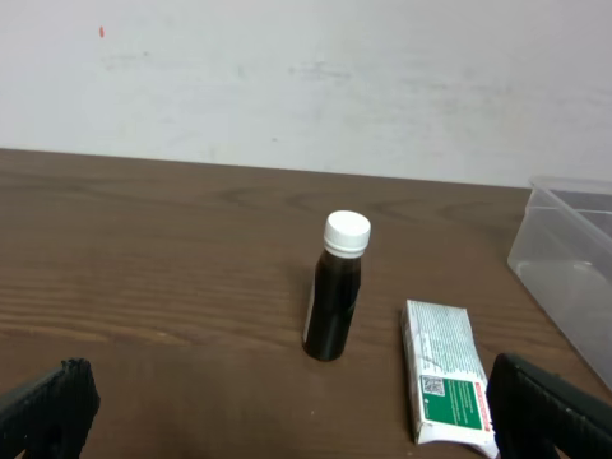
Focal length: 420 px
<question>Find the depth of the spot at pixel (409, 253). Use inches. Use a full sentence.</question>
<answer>Seen from the camera, the spot at pixel (409, 253) lies at a depth of 18.2 inches.</answer>
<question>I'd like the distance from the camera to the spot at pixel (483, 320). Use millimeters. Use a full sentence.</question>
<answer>Relative to the camera, the spot at pixel (483, 320) sits at a depth of 380 millimeters.</answer>
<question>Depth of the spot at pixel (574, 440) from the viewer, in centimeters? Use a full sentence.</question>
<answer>Looking through the camera, the spot at pixel (574, 440) is about 7.1 centimeters away.</answer>
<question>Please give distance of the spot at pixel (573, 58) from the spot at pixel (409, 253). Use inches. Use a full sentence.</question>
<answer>Measured point to point, the spot at pixel (573, 58) and the spot at pixel (409, 253) are 14.3 inches apart.</answer>
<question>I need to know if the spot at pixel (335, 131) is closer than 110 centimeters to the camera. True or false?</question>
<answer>true</answer>
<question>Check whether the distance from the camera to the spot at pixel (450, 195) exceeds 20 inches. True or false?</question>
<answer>true</answer>
